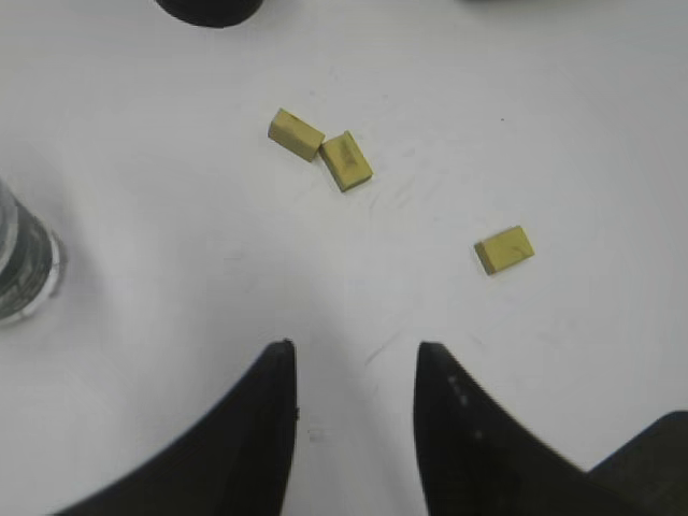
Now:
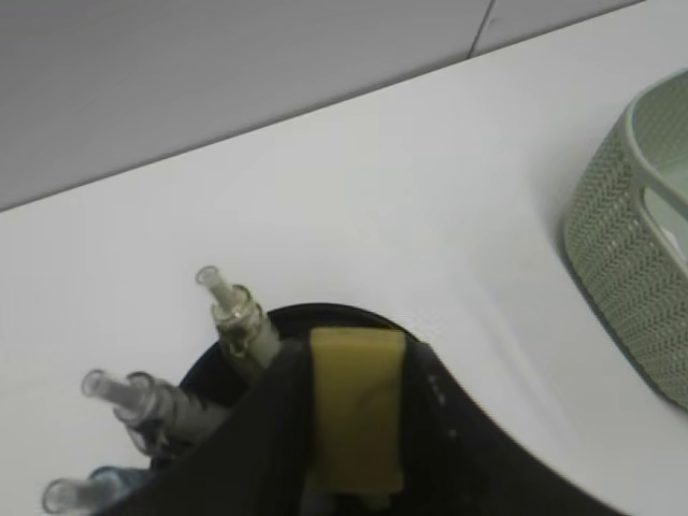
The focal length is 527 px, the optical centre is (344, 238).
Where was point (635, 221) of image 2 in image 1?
out of view
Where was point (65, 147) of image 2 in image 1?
out of view
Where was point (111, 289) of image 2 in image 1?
out of view
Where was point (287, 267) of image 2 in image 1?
out of view
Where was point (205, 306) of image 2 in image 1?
out of view
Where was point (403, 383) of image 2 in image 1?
on the gripper
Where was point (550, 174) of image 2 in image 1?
out of view
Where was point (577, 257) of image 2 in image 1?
out of view
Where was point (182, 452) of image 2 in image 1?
on the gripper
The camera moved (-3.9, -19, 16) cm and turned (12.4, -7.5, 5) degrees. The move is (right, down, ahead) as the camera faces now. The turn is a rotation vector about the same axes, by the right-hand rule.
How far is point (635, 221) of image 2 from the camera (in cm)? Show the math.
In image 1: out of view, so can't triangulate
Depth ≈ 21.2 cm
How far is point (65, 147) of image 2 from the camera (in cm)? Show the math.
In image 1: out of view, so can't triangulate
Depth ≈ 24.8 cm
